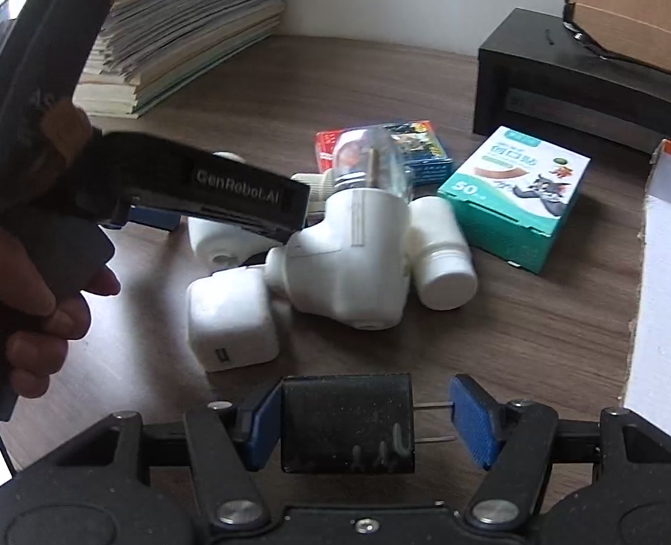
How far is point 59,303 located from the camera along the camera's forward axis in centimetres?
14.5

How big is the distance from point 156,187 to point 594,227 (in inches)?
10.10

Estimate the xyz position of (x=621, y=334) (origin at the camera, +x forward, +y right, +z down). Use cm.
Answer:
(19.5, 15.0, 3.3)

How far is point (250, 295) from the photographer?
0.200 meters

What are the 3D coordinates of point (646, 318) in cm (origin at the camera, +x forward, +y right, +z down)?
(19.7, 17.0, 2.5)

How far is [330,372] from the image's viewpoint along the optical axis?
0.659 feet

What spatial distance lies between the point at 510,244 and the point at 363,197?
93 mm

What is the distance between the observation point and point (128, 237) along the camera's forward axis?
0.934 feet

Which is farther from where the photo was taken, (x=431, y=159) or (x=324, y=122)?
(x=324, y=122)

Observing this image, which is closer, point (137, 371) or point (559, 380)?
point (559, 380)

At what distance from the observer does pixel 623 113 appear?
0.295 m

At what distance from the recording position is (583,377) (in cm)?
18.2

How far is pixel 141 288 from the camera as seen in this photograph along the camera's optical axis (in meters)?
0.250

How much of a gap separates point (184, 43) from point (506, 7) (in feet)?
1.226

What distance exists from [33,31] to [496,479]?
16.2 centimetres

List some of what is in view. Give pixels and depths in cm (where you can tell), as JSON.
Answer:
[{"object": "black plug adapter", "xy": [347, 424], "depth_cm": 12.3}, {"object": "white charger cube", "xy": [233, 318], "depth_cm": 19.2}, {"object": "white devices", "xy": [350, 262], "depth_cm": 18.6}, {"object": "black stand", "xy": [571, 86]}]

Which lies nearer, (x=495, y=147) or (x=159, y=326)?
(x=159, y=326)

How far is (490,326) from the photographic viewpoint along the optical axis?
0.209 meters
